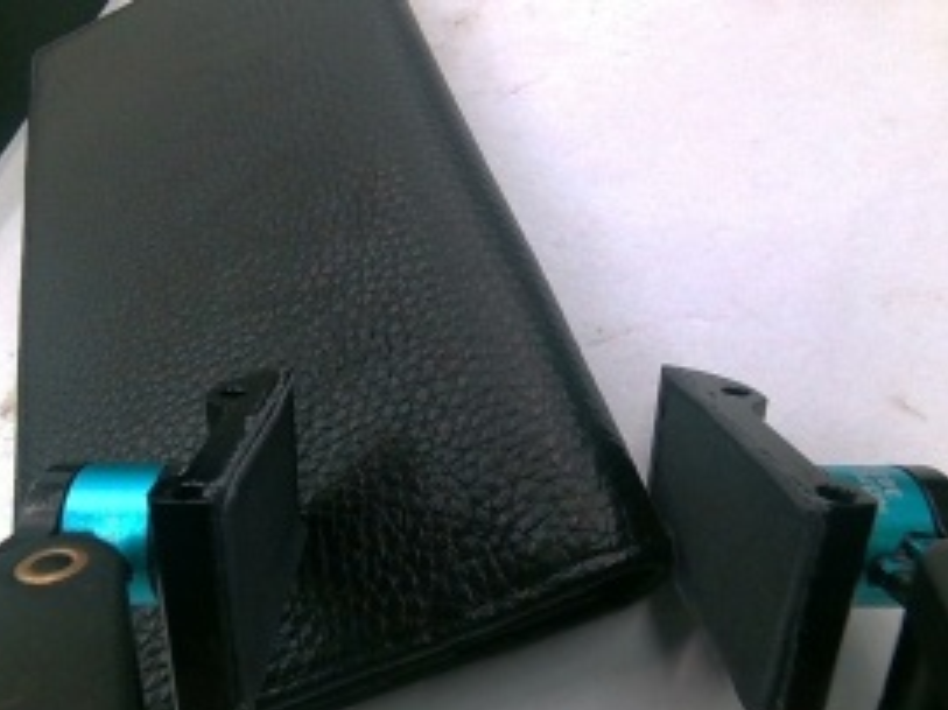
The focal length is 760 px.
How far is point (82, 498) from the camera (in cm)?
8.0
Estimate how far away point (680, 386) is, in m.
0.089
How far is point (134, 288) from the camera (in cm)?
14.6
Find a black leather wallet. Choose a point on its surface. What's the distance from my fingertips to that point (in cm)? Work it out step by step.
Where the fingertips would meet: at (474, 470), depth ≈ 11.4 cm
Black leather wallet: at (271, 229), depth ≈ 14.0 cm
Ahead = object depth - fingertip depth = 14.0 - 11.4 = 2.6 cm
Right of the fingertips ≈ -3.5 cm
Down from the fingertips ≈ -4.3 cm
Straight-line distance = √(ahead² + right² + down²) = √(2.6² + (-3.5)² + (-4.3)²) = 6.1 cm
